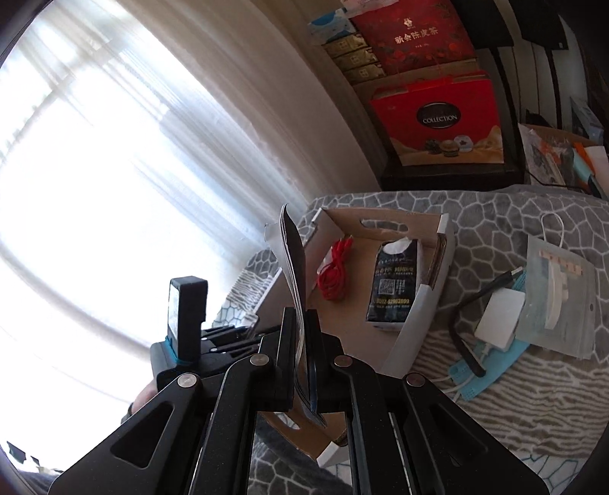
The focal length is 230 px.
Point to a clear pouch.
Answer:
[560,297]

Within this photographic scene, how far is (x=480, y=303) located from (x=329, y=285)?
174mm

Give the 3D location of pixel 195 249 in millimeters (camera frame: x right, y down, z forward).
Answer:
(-249, -7, 524)

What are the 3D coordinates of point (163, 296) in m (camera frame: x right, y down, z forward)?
(-0.333, 0.108, 0.502)

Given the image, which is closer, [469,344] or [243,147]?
[469,344]

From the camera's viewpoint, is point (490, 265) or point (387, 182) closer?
point (490, 265)

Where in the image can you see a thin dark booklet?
(293,259)

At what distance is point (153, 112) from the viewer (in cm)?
33.5

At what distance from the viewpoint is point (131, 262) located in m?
0.434

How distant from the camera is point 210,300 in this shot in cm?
57.6

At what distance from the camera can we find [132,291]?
0.446 m

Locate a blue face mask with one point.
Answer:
(484, 381)

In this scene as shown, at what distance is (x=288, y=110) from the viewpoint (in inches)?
16.83

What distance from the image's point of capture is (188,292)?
0.196m

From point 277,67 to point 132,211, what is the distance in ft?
1.426

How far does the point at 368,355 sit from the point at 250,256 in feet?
1.430

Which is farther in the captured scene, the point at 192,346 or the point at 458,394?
the point at 192,346

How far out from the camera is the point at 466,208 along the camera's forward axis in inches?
9.45

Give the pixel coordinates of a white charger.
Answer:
(499, 324)

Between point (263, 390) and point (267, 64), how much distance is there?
0.525 meters

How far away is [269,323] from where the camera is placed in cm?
28.8
